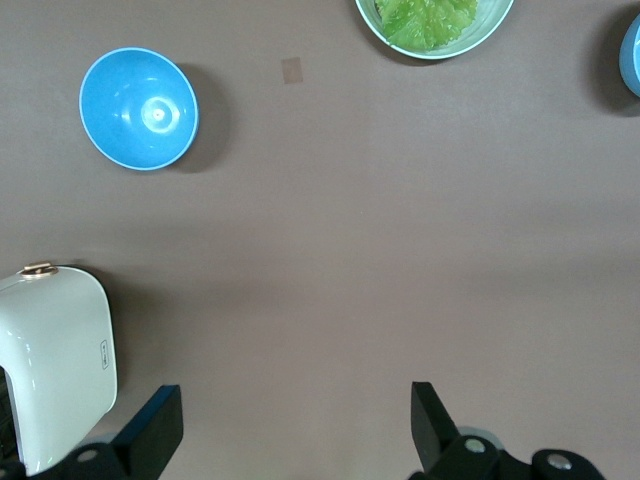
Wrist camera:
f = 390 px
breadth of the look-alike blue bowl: 14 centimeters
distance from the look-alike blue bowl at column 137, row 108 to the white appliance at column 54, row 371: 33 centimeters
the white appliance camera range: 43 centimeters
